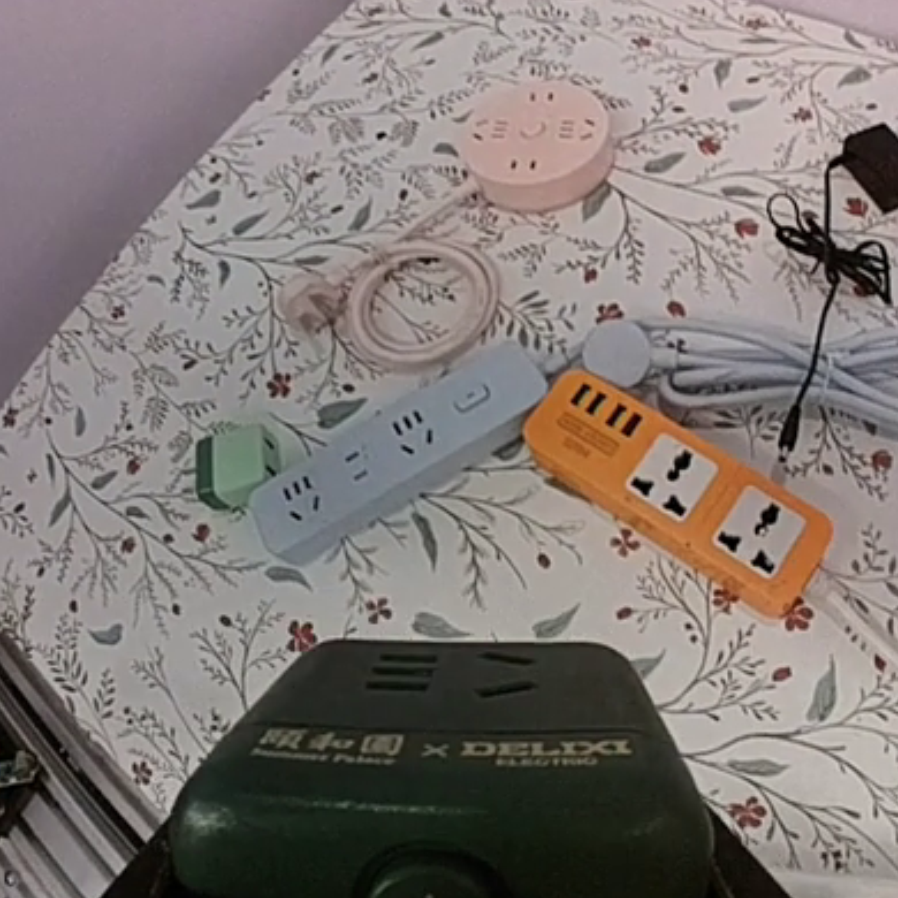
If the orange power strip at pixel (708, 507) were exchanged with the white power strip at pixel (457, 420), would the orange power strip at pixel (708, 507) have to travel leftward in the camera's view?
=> yes
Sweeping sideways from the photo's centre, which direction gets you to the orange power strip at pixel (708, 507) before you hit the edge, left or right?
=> right
